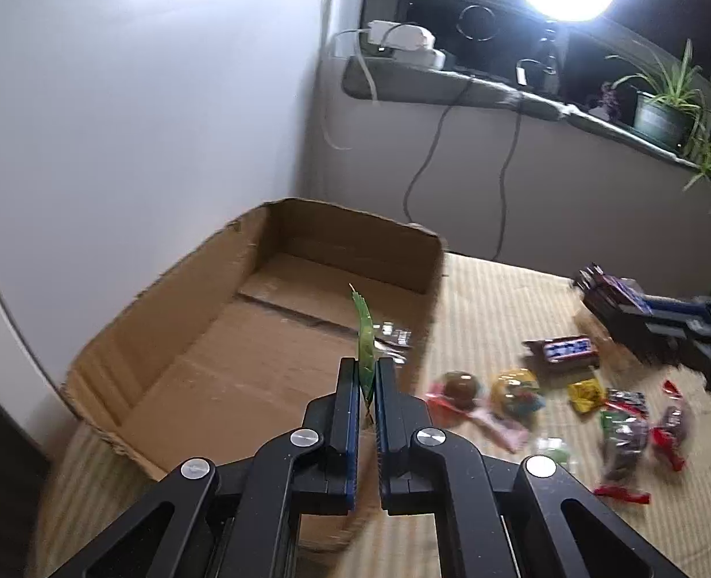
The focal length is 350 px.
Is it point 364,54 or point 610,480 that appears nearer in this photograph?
point 610,480

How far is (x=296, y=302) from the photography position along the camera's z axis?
29.3cm

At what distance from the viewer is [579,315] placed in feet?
1.036

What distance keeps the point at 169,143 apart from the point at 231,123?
4.52 inches

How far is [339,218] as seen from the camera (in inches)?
12.58

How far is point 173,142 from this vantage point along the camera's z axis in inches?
10.01

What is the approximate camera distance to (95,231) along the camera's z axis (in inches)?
7.53

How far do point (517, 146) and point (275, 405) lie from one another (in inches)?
23.97

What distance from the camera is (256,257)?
1.039 ft

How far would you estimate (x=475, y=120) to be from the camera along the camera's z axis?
56.4 centimetres

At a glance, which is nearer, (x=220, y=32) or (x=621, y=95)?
(x=220, y=32)

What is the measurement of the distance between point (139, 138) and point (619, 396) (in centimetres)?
44.1

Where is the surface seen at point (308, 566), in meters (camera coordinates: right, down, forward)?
(-0.025, 0.143, 0.139)

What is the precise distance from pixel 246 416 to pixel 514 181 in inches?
24.74

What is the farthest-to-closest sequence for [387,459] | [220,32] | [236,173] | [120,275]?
[236,173] > [220,32] > [120,275] > [387,459]

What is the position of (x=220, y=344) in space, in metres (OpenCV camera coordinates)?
(-0.101, 0.042, 0.250)

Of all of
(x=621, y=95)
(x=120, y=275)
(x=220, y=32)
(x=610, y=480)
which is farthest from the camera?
(x=621, y=95)

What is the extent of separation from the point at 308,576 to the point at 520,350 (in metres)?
0.245

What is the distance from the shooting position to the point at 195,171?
0.303m

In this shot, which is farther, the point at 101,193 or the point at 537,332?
the point at 537,332

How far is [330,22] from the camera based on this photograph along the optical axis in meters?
0.514

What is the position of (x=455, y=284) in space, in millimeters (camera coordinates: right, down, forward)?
(102, -5, 352)

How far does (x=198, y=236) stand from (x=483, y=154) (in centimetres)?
51.4
